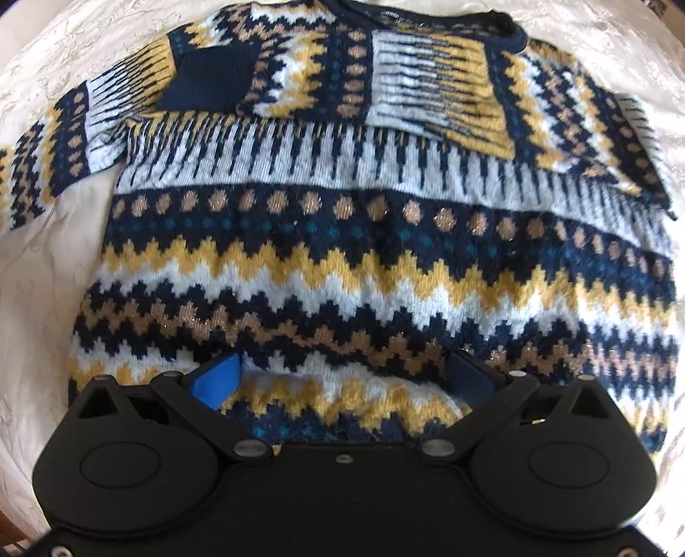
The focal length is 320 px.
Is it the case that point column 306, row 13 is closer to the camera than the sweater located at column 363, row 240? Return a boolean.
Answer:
False
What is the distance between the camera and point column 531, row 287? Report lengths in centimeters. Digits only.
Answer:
14.0
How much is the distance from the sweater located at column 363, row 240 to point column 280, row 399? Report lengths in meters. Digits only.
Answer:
0.083
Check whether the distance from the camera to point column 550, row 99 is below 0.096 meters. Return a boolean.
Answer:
False
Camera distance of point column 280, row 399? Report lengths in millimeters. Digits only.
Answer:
132
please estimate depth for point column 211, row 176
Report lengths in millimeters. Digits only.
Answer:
159
